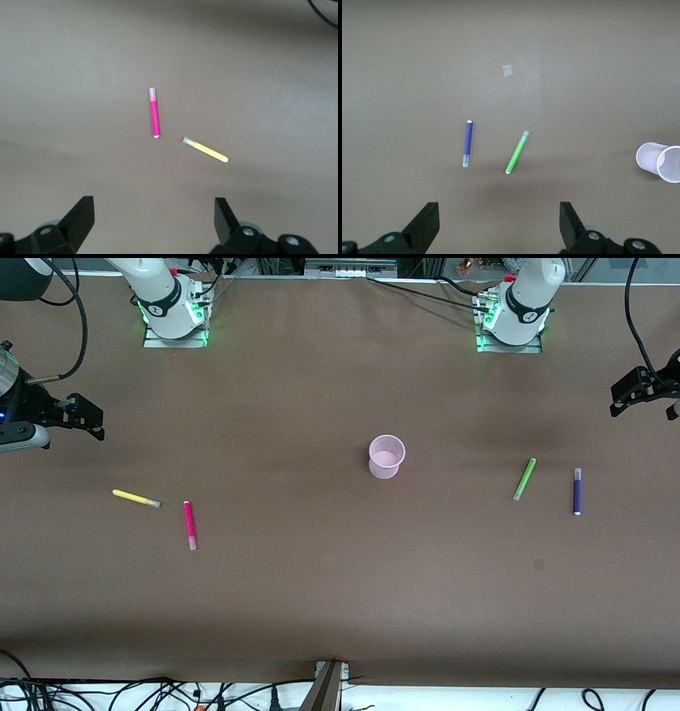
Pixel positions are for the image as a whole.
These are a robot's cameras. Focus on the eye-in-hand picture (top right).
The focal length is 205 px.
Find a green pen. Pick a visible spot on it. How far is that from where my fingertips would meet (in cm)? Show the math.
Where the fingertips would meet: pixel (499, 206), depth ≈ 16.4 cm
Green pen: pixel (517, 153), depth ≈ 57.5 cm
Forward = object depth − fingertip depth = 57.5 − 16.4 = 41.1 cm
Right of the fingertips ≈ 2.4 cm
Down from the fingertips ≈ 0.5 cm
Straight-line distance = √(forward² + right² + down²) = √(41.1² + 2.4² + 0.5²) = 41.2 cm
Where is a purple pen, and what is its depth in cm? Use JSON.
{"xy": [467, 144], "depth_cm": 57.7}
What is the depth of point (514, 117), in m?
0.577
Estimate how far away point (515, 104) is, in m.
0.574
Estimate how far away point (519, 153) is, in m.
0.577
